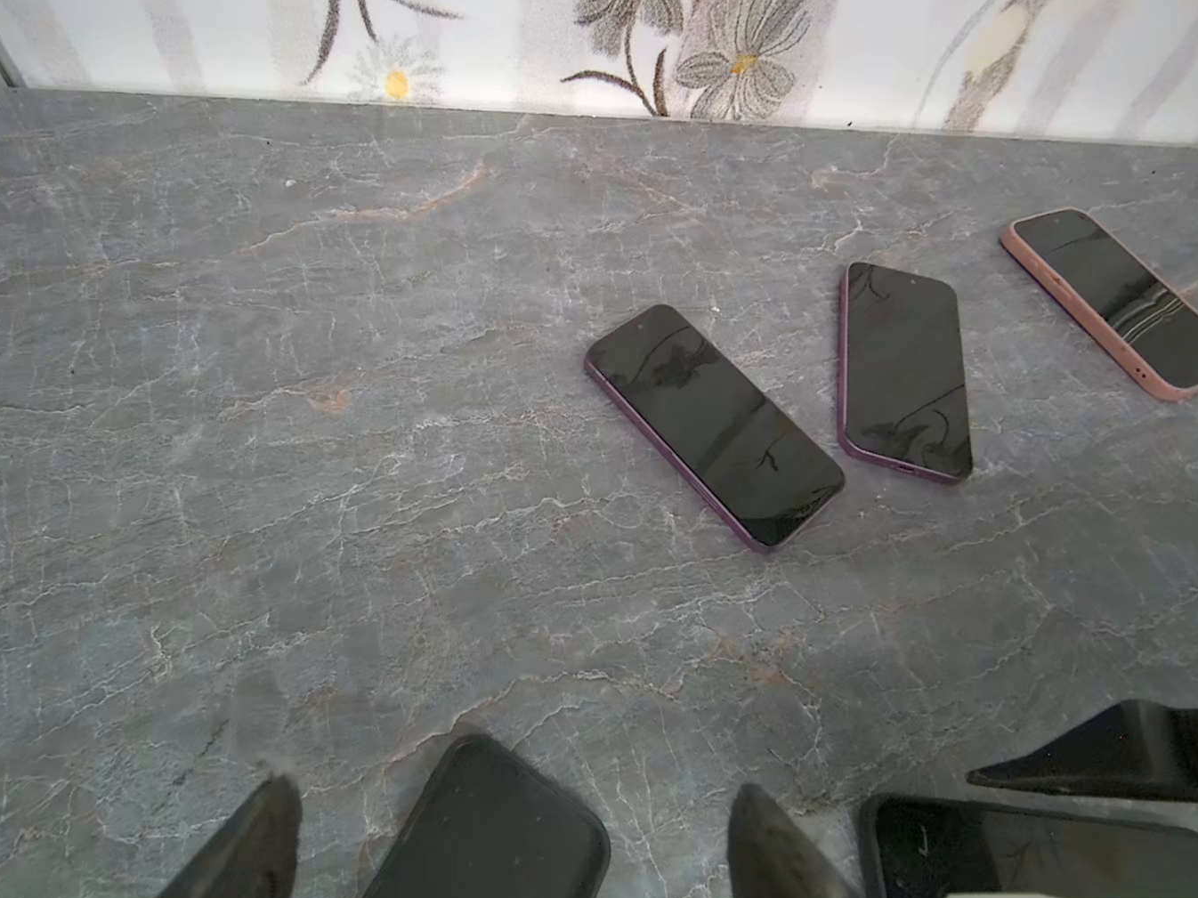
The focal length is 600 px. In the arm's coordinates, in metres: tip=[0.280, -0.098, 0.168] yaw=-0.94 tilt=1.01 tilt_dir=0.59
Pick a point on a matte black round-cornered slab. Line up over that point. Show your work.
Matte black round-cornered slab: pixel (473, 885)
Going straight down, the gripper lands at: (475, 839)
Offset right in the picture: about -0.001 m
Offset up in the picture: about -0.014 m
Picture right, in the arm's axes = (cos(yaw), sin(yaw)) = (cos(-0.94), sin(-0.94)) = (0.590, -0.808)
Picture up, in the arm's axes = (-sin(yaw), cos(yaw)) = (0.808, 0.590)
Move = offset right * picture right + offset up * picture up = -0.001 * (0.590, -0.808) + (-0.014) * (0.808, 0.590) = (-0.012, -0.007) m
Goal = tip + move = (0.280, -0.098) + (-0.012, -0.007) = (0.268, -0.105) m
Length of the move = sqrt((-0.012)^2 + (-0.007)^2) = 0.014 m
Lined up already (within 0.02 m)? 0.014 < 0.02, so yes
